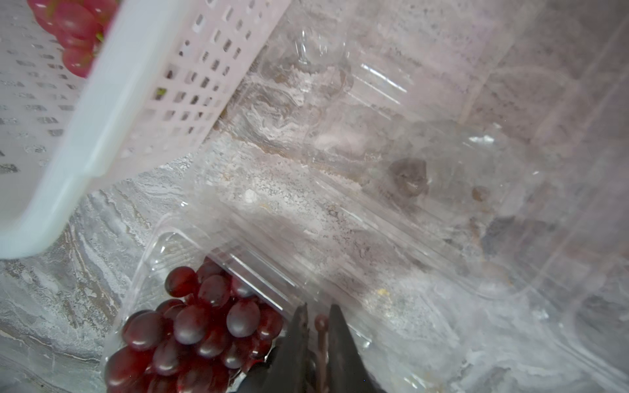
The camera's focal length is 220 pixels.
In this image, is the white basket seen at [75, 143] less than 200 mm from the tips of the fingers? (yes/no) yes
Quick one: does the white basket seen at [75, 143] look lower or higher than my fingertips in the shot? higher
